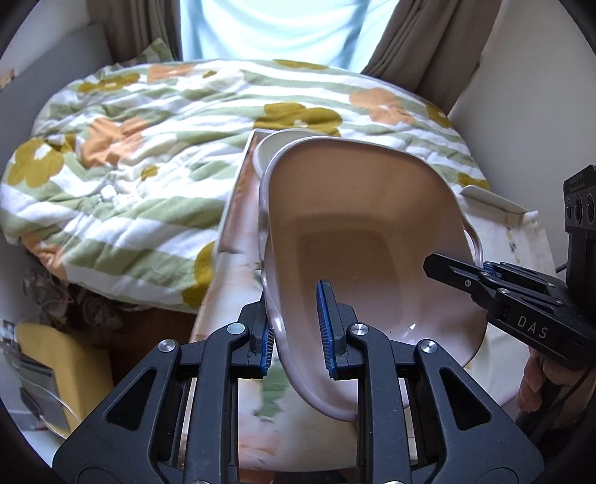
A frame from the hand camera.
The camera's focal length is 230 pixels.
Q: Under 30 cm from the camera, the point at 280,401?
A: yep
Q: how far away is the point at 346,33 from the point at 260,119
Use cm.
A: about 87.8 cm
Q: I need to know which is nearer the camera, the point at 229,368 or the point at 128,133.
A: the point at 229,368
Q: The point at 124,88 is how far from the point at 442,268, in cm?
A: about 98.9 cm
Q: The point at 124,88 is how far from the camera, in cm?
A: about 53.1 cm
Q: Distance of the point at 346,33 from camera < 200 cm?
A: yep
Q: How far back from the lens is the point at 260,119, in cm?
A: about 58.5 cm
